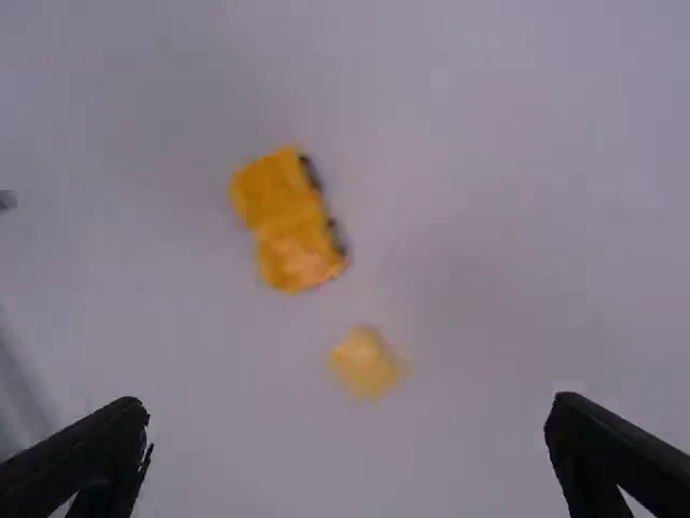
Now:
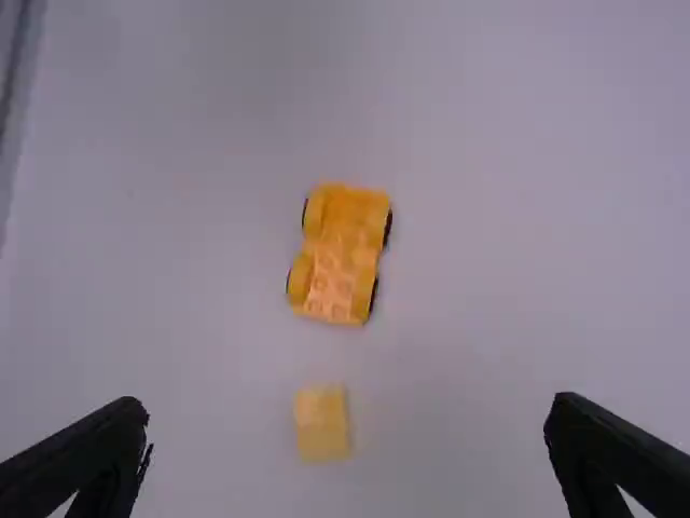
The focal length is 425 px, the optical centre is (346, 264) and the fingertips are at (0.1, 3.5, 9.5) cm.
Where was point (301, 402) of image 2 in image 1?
[338, 356]
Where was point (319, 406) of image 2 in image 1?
[357, 351]
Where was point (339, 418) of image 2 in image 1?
[379, 353]
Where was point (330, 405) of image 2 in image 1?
[366, 346]
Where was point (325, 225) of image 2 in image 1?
[257, 206]
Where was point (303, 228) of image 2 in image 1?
[245, 221]
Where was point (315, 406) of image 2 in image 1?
[353, 353]
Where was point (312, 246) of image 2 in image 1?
[260, 232]
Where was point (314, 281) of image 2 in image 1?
[281, 259]
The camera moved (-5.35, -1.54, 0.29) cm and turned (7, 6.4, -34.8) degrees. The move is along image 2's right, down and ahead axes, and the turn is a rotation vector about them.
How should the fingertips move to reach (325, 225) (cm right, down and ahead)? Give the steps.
Match in image 1: (257, 206)
Lens distortion: small
Without the rotation = (257, 206) rotated by (-7, -6.4, 34.8) degrees = (246, 200)
Shift in x = 246 - 325 = -79 px
Pixels from centre = 246 - 346 = -100 px
Depth = (focal length · move right - pixels from centre · move ahead) / shift = (425 · (-5.35) - (-100) · 0.29) / (-79) = (-2273.75 - (-29)) / (-79) = -2244.75 / (-79) = 28.4 cm
Right of the camera = (x - centre x) · depth / focal length = (325 - 346) · 28.4 / 425 = -1.4 cm
Down from the camera = (y - centre y) · depth / focal length = (225 - 264) · 28.4 / 425 = -2.6 cm
Offset = (right, down, depth) - fingertips = (-1.4, -2.6, 28.4) - (0.1, 3.5, 9.5) = (-1.5, -6.1, 18.9) cm
Would closing now pinch that exact spot? no
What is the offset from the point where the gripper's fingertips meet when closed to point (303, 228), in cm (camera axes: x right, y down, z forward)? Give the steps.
Match in image 1: (245, 221)
Lens distortion: small
Without the rotation = (245, 221) rotated by (-7, -6.4, 34.8) degrees = (226, 205)
Shift in x = 226 - 303 = -77 px
Pixels from centre = 226 - 346 = -120 px
Depth = (focal length · move right - pixels from centre · move ahead) / shift = (425 · (-5.35) - (-120) · 0.29) / (-77) = (-2273.75 - (-34.8)) / (-77) = -2238.95 / (-77) = 29.1 cm
Right of the camera = (x - centre x) · depth / focal length = (303 - 346) · 29.1 / 425 = -2.9 cm
Down from the camera = (y - centre y) · depth / focal length = (228 - 264) · 29.1 / 425 = -2.5 cm
Offset = (right, down, depth) - fingertips = (-2.9, -2.5, 29.1) - (0.1, 3.5, 9.5) = (-3.0, -6.0, 19.6) cm
Would closing now pinch that exact spot? no
